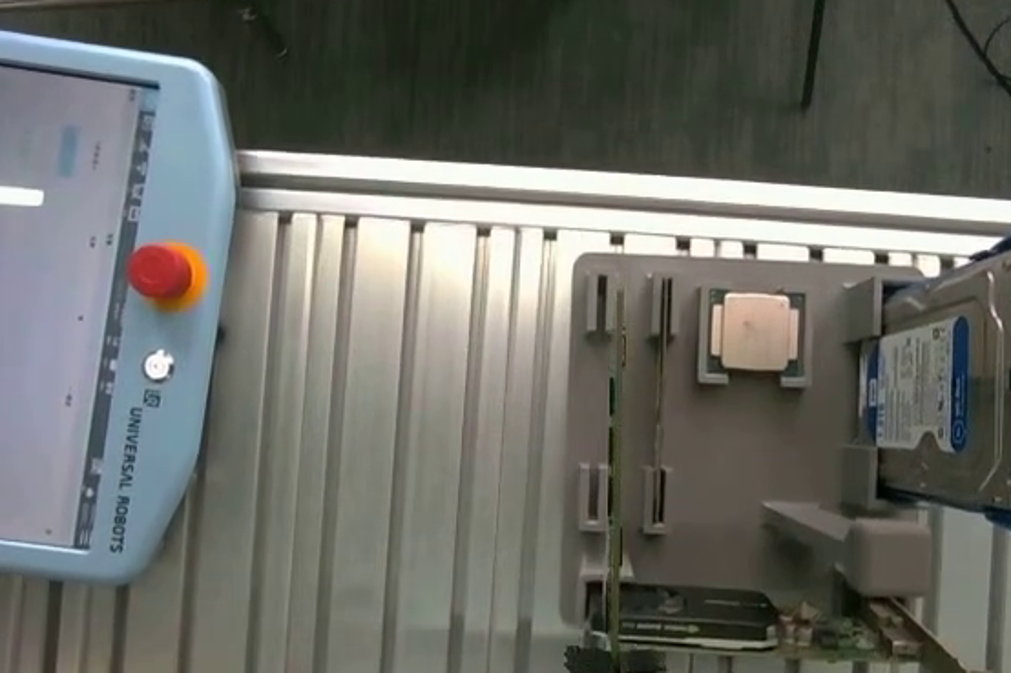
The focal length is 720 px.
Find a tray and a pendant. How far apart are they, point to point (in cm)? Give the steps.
Tray: at (723, 487), depth ≈ 41.7 cm
Pendant: at (84, 305), depth ≈ 39.4 cm
Difference across the image ≈ 37.3 cm
Depth difference = 41.7 - 39.4 = 2.3 cm
Distance = √(difference across the image² + depth difference²) = √(37.3² + 2.3²) = 37.4 cm
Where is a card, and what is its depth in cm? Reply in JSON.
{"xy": [880, 635], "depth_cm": 35.7}
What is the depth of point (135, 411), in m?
0.390
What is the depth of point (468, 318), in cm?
42.5
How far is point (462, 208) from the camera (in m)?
0.428
